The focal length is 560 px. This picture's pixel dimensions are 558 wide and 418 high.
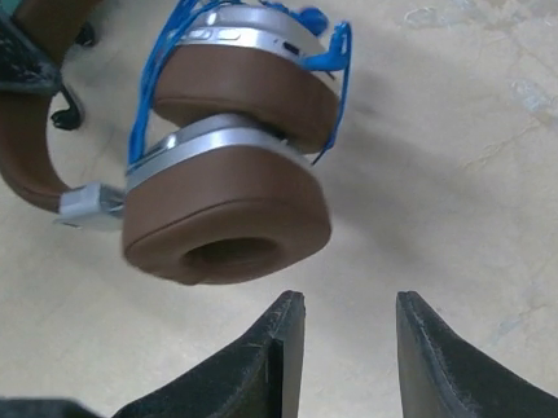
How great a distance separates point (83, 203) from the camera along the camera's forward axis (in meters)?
0.26

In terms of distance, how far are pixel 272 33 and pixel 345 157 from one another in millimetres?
123

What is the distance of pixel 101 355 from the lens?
1.226ft

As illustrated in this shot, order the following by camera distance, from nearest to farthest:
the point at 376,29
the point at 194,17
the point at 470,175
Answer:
1. the point at 194,17
2. the point at 470,175
3. the point at 376,29

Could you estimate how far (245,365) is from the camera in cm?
9.3

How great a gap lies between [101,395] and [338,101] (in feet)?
0.82

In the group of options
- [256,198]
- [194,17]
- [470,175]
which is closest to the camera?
[256,198]

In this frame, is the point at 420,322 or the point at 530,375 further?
the point at 530,375

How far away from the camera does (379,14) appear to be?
348mm

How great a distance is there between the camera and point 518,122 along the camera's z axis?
1.012 ft

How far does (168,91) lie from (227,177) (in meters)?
0.04

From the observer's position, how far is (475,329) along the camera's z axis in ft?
0.98

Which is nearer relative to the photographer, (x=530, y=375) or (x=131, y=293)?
(x=530, y=375)

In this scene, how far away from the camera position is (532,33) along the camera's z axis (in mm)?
314

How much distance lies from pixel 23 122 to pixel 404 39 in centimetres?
22.1

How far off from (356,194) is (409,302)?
20.8 cm

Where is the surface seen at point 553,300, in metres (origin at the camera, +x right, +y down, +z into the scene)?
(0.149, 0.049, 0.286)

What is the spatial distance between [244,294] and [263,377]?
0.26m

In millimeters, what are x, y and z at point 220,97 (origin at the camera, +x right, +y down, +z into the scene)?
(-21, -42, 219)

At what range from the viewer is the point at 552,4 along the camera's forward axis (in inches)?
12.33

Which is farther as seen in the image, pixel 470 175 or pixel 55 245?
pixel 55 245

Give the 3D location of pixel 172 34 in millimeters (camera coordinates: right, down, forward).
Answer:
(-43, -72, 245)

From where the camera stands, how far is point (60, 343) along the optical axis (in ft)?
1.26
